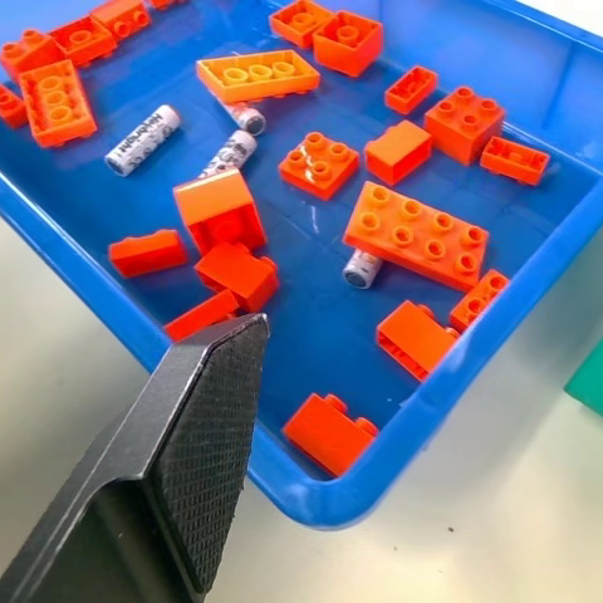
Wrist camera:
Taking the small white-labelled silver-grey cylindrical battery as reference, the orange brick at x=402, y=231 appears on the right side in the photo.
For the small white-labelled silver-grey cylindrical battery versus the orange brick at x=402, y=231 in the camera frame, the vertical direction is up.
